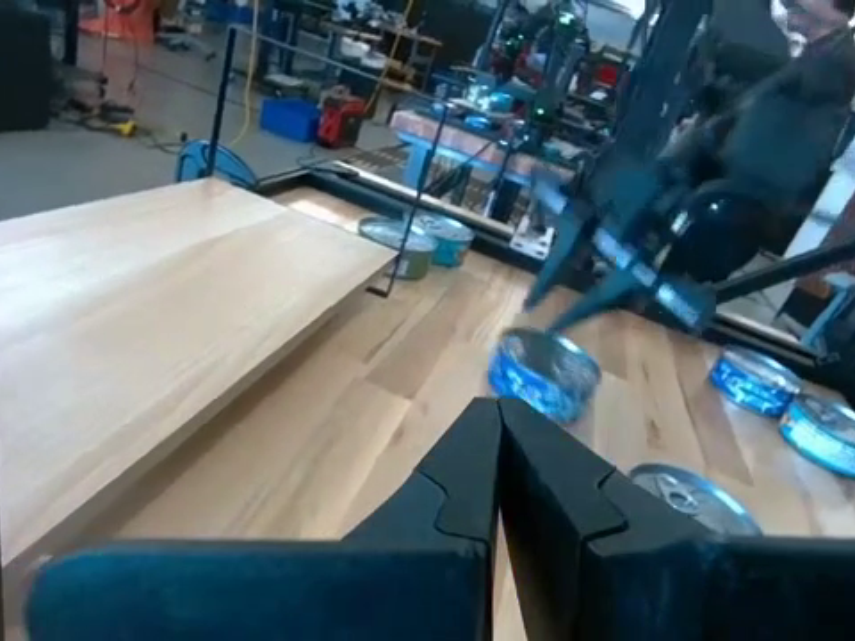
Operator: In this wrist-camera shot, is the blue tin at 545,374 to the right or the left of the lid at 688,492?
A) left
B) right
Robot: A)
Operator: Vertically in the frame, which direction is the lid at 688,492 from the blue tin at 545,374: down or up?
A) down
B) up
Robot: A)
Operator: Moving 22 inches along the pointing direction, do the gripper's fingertips overshoot the blue tin at 545,374?
A) No
B) Yes
Robot: B)
Operator: Is it true that advancing the gripper 20 inches would make its fingertips overshoot the lid at 688,492?
A) Yes
B) No
Robot: A)
